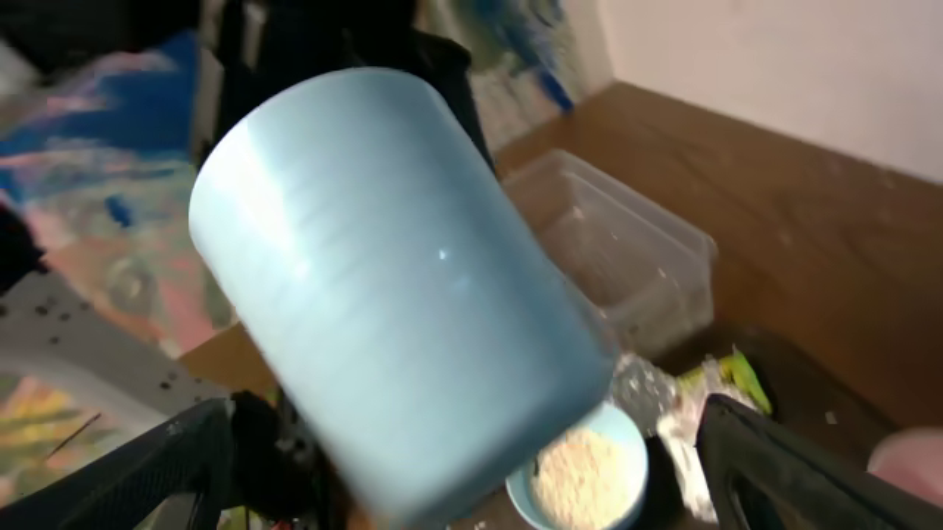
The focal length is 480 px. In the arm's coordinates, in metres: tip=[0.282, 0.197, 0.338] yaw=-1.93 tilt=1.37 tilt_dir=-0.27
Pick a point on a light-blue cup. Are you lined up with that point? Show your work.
Light-blue cup: pixel (436, 352)
Spot straight below the gripper: (466, 437)
Error right in the picture ≈ 0.004 m
Error up in the picture ≈ 0.005 m
Picture right, in the arm's axes = (cos(yaw), sin(yaw)) = (cos(-1.93), sin(-1.93)) = (-0.352, -0.936)
Picture up, in the arm's axes = (-sin(yaw), cos(yaw)) = (0.936, -0.352)
Move = error right × picture right + error up × picture up = 0.004 × (-0.352, -0.936) + 0.005 × (0.936, -0.352) = (0.003, -0.006) m
Goal = tip + move = (0.282, 0.197) + (0.003, -0.006) = (0.285, 0.191) m
Distance to move = √(0.003² + (-0.006)²) = 0.007 m
Lined up (within 0.02 m)? 0.007 < 0.02, so yes
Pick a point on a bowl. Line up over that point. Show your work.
Bowl: pixel (607, 420)
Spot straight below the gripper: (466, 437)
Error right in the picture ≈ -0.009 m (measured parallel to the ground, though from here the point appears right of the landing spot)
Error up in the picture ≈ 0.194 m
Picture right, in the arm's axes = (cos(yaw), sin(yaw)) = (cos(-1.93), sin(-1.93)) = (-0.352, -0.936)
Picture up, in the arm's axes = (-sin(yaw), cos(yaw)) = (0.936, -0.352)
Move = error right × picture right + error up × picture up = -0.009 × (-0.352, -0.936) + 0.194 × (0.936, -0.352) = (0.185, -0.060) m
Goal = tip + move = (0.282, 0.197) + (0.185, -0.060) = (0.467, 0.137) m
Distance to move = √(0.185² + (-0.060)²) = 0.194 m
Lined up before moving (within 0.02 m)? 0.194 ≥ 0.02, so no
